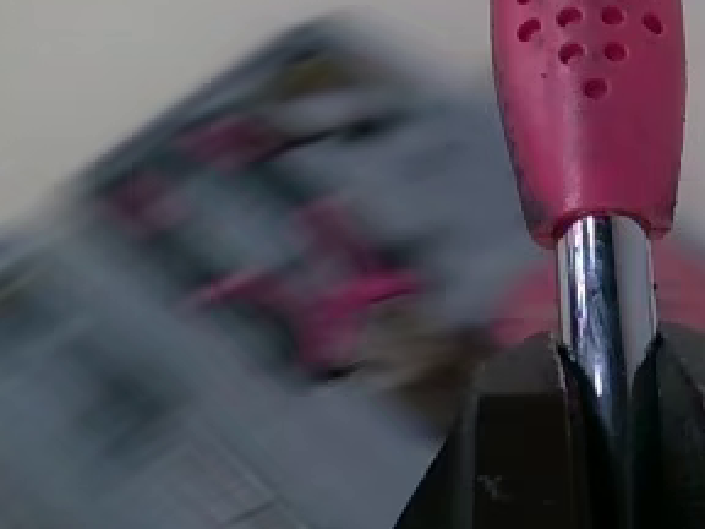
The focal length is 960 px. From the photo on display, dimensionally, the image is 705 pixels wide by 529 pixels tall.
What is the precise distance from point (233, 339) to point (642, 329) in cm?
20.3

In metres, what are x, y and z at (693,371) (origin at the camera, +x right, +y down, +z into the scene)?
(0.028, 0.009, 0.077)

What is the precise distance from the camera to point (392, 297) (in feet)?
0.932

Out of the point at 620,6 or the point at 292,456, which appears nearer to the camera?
the point at 620,6

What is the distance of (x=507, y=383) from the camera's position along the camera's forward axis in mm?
79

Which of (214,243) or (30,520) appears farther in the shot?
(214,243)

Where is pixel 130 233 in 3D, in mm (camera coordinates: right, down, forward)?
(-68, -9, 312)

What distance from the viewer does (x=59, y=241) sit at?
312 mm

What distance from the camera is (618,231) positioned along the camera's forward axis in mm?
94

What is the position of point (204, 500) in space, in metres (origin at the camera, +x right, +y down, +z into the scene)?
(-0.038, 0.061, 0.254)

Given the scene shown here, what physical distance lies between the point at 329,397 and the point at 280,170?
0.292ft

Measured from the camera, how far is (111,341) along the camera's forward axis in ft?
0.942

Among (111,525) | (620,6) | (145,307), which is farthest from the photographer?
(145,307)

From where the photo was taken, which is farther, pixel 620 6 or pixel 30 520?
pixel 30 520

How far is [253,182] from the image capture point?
0.321m

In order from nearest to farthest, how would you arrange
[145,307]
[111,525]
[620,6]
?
[620,6], [111,525], [145,307]

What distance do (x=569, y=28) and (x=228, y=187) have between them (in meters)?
0.226

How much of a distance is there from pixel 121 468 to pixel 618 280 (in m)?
0.200

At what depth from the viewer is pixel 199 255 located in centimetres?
30.4

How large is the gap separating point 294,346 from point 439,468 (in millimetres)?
208

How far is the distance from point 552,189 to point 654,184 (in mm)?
11

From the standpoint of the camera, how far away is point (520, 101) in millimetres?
105

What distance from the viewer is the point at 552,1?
106 millimetres
